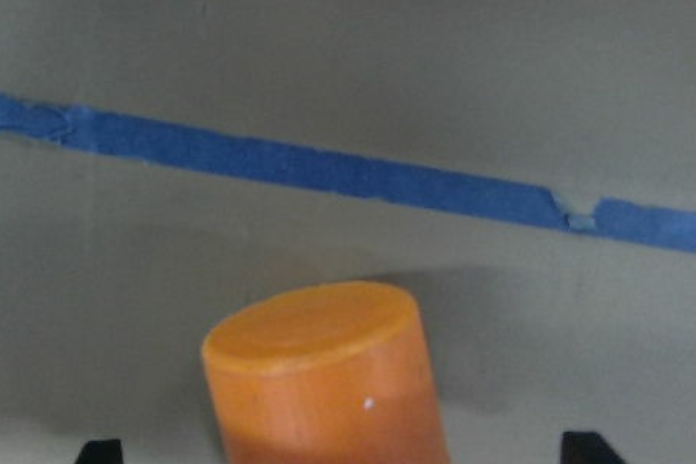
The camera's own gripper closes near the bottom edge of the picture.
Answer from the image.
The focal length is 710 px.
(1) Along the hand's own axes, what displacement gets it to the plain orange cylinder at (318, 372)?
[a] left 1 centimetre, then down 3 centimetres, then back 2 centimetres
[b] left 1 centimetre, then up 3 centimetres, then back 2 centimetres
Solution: [b]
